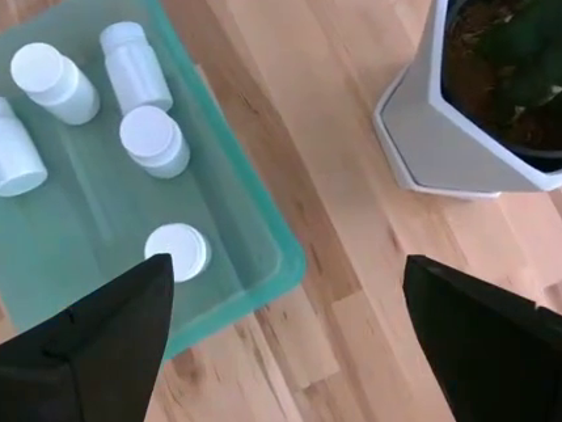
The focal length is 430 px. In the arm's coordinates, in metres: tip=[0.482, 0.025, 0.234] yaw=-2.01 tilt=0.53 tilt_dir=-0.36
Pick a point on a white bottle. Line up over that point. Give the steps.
White bottle: at (47, 76)
Where the gripper would land: (282, 270)
Offset right in the image ≈ -0.160 m
Offset up in the image ≈ 0.129 m
Image right, in the arm's axes = (cos(yaw), sin(yaw)) = (cos(-2.01), sin(-2.01)) = (-0.425, -0.905)
Image up, in the arm's axes = (-sin(yaw), cos(yaw)) = (0.905, -0.425)
Move = offset right × image right + offset up × image up = -0.160 × (-0.425, -0.905) + 0.129 × (0.905, -0.425) = (0.185, 0.090) m
New position = tip + move = (0.482, 0.025) + (0.185, 0.090) = (0.667, 0.115) m
Distance to move = √(0.185² + 0.090²) = 0.206 m
Lined up already (within 0.02 m)? 0.206 ≥ 0.02, so no
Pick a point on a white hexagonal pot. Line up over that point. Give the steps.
White hexagonal pot: at (449, 161)
Where the gripper would land: (282, 270)
Offset right in the image ≈ 0.102 m
Offset up in the image ≈ 0.067 m
Image right, in the arm's axes = (cos(yaw), sin(yaw)) = (cos(-2.01), sin(-2.01)) = (-0.425, -0.905)
Image up, in the arm's axes = (-sin(yaw), cos(yaw)) = (0.905, -0.425)
Move = offset right × image right + offset up × image up = 0.102 × (-0.425, -0.905) + 0.067 × (0.905, -0.425) = (0.017, -0.121) m
New position = tip + move = (0.482, 0.025) + (0.017, -0.121) = (0.499, -0.096) m
Distance to move = √(0.017² + (-0.121)²) = 0.122 m
Lined up already (within 0.02 m)? 0.122 ≥ 0.02, so no
